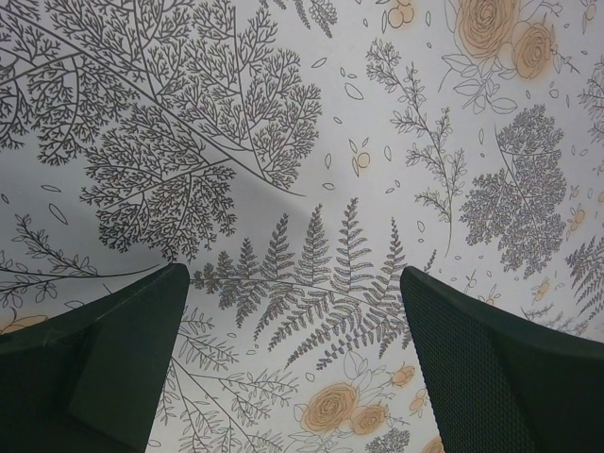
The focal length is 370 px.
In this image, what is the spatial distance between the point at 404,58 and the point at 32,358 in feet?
0.567

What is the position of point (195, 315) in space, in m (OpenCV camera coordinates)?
(-0.046, 0.040, 0.172)

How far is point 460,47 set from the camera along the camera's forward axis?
0.581 ft

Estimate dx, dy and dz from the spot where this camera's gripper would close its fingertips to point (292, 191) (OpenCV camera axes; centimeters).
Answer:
(0.0, -3.6, 2.0)

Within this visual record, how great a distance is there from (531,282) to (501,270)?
43 millimetres

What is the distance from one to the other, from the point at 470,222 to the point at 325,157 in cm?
11.3

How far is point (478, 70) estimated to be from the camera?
186mm

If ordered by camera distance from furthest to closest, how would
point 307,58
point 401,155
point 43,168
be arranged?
point 401,155 → point 307,58 → point 43,168

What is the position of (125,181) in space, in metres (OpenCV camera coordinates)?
(-0.064, -0.018, 0.140)

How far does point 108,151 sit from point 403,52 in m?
0.132

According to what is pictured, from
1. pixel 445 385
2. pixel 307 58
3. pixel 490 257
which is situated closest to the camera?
pixel 445 385

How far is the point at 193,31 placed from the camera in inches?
5.15

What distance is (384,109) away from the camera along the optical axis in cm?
17.3

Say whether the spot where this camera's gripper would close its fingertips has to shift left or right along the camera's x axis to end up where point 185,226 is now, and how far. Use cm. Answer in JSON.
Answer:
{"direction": "left", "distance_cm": 4.4}

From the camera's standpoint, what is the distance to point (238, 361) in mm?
193

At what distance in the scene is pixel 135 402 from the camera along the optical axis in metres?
0.104

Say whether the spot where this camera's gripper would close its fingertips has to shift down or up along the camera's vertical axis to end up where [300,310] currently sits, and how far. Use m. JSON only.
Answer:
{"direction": "down", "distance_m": 0.024}

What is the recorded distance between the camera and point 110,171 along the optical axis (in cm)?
13.6

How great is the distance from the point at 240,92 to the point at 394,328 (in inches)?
6.63

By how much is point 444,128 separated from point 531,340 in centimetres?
14.1

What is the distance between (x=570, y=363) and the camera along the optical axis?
0.058 metres

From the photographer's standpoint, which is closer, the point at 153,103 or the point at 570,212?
the point at 153,103

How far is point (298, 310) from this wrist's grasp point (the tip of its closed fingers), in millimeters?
53

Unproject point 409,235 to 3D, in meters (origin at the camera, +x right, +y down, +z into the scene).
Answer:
(0.064, 0.003, 0.208)

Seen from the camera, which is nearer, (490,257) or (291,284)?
(291,284)

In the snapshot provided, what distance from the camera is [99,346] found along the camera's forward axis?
8.5 centimetres

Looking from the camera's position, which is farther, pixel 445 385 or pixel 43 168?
pixel 43 168
